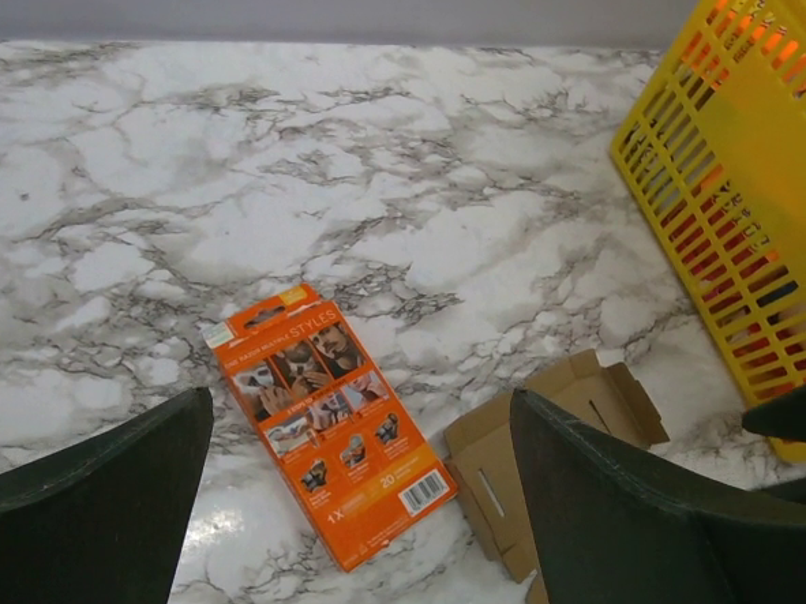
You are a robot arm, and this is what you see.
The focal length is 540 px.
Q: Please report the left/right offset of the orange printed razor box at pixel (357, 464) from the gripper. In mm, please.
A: Left 10 millimetres
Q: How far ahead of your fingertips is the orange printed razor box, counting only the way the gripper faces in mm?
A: 89 millimetres
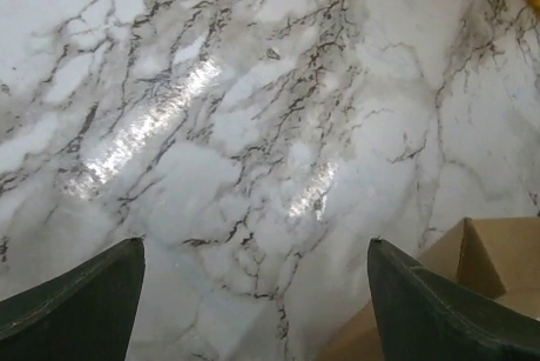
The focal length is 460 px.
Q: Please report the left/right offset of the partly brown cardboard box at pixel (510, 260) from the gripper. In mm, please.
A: Right 77 millimetres
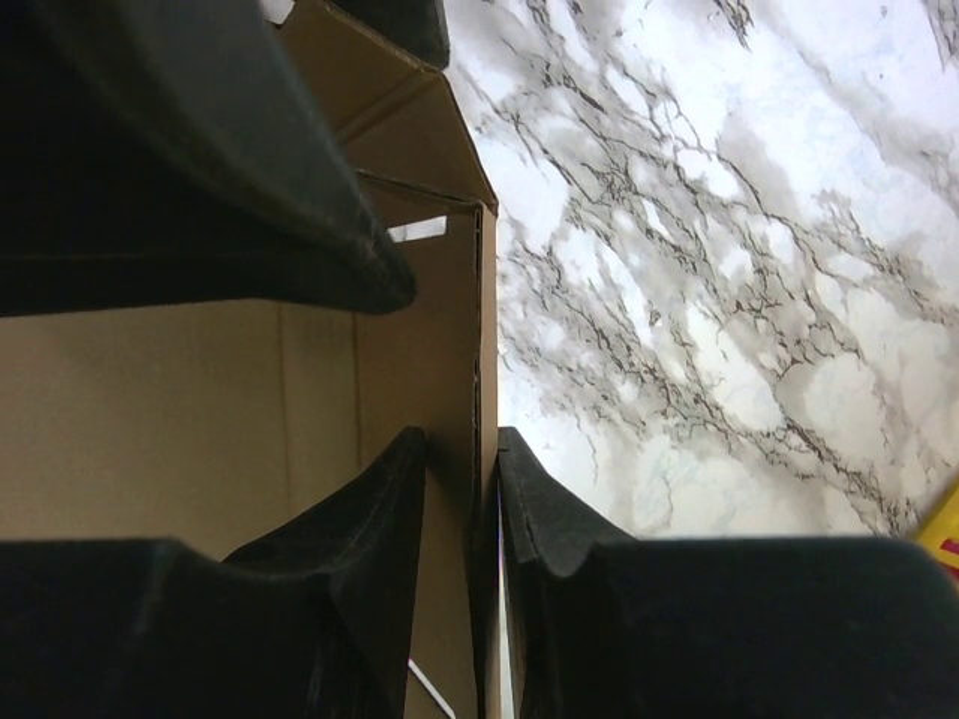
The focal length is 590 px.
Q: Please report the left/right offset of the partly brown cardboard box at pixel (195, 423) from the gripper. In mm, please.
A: Left 83 millimetres
